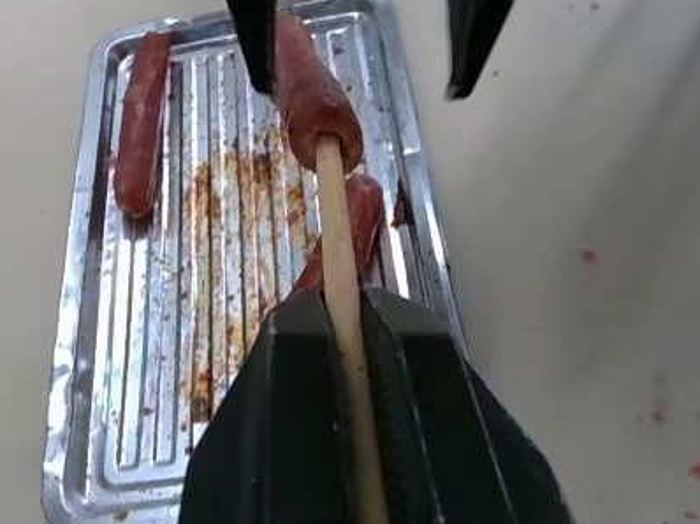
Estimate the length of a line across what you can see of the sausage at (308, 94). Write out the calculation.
Real size ≈ 1.3 cm
Endpoints: (279, 103), (340, 85)
Apparent size = √((340 - 279)² + (103 - 85)²) = 64 px
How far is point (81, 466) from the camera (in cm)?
22.5
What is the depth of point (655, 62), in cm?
25.7
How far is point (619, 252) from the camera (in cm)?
22.1
